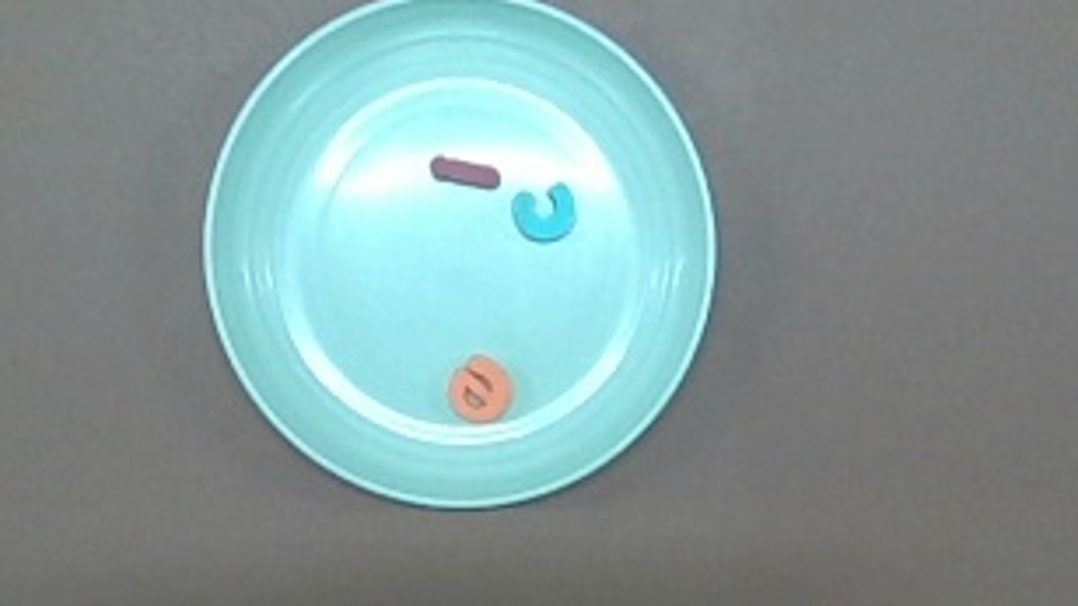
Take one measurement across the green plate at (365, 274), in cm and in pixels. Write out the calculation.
True span: about 19.5 cm
Edges: (208, 248), (712, 248)
Span in the image = 712 - 208 = 504 px
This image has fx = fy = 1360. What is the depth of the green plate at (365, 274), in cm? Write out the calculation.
Distance = focal length * true span / span in the image = 1360 * 19.5 / 504 = 52.6 cm
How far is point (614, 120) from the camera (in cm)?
53.3
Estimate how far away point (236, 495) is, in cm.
55.9
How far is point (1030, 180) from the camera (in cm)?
55.1
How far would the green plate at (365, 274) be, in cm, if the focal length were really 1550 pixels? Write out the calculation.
Distance = focal length * true span / span in the image = 1550 * 19.5 / 504 = 60.0 cm
